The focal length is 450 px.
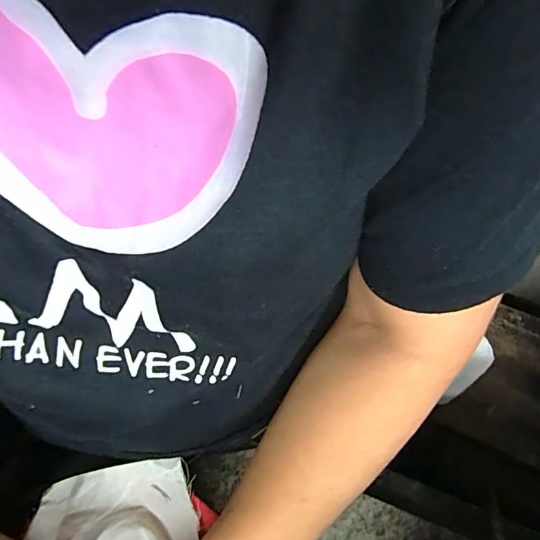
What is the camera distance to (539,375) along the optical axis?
71.4 cm

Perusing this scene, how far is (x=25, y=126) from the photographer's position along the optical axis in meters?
0.16

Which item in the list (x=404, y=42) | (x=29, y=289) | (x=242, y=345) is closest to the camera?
(x=404, y=42)

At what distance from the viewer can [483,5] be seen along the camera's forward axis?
4.60 inches

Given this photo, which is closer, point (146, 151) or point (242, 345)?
point (146, 151)

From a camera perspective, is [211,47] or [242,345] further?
[242,345]

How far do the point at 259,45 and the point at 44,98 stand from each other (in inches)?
2.79

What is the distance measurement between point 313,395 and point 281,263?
0.381ft

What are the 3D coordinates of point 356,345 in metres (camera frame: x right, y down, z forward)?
(0.049, 0.043, 0.247)

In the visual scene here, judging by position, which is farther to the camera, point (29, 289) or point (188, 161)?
point (29, 289)

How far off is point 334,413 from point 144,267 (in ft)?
0.43

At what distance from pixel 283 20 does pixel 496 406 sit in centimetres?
77.0

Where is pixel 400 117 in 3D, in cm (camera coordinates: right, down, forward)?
(3.9, -4.6, 13.2)

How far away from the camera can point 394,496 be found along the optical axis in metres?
0.38

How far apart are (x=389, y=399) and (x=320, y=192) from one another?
14.0 cm

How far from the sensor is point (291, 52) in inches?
4.73

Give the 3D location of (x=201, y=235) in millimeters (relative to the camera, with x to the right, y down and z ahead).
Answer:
(-23, -12, 158)

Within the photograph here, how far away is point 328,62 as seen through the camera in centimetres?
12.4

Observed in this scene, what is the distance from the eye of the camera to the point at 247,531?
251 millimetres

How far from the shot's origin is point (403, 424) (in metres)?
0.24

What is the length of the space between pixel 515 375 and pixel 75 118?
2.580ft

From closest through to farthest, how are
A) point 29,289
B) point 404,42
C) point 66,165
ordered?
point 404,42, point 66,165, point 29,289

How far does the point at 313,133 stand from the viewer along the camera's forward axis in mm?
136
